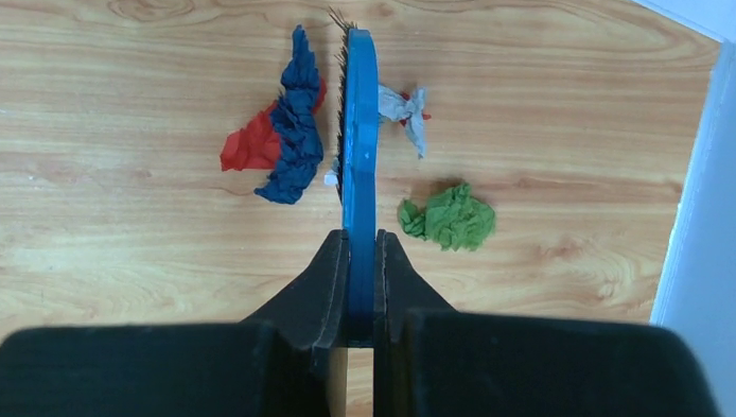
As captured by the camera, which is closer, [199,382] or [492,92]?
[199,382]

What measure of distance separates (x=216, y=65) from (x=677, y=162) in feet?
1.166

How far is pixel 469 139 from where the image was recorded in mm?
320

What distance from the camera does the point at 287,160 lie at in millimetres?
289

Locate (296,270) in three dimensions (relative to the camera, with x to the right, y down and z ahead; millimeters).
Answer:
(-51, 43, 322)

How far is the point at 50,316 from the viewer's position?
29.5 centimetres

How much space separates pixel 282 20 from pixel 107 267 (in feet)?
0.637

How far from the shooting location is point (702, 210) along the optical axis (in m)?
0.390

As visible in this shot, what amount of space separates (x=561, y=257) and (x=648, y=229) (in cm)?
8.0

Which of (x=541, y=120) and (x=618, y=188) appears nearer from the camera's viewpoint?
(x=541, y=120)

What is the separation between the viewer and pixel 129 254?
29.3cm

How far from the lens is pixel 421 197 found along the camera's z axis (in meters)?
0.326

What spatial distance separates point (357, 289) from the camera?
4.03 inches

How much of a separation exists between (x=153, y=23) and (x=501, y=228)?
27.2 centimetres

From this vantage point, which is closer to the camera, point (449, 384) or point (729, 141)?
point (449, 384)

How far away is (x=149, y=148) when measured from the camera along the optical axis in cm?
27.5

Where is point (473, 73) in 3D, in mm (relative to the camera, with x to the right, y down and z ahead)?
(71, -91, 306)
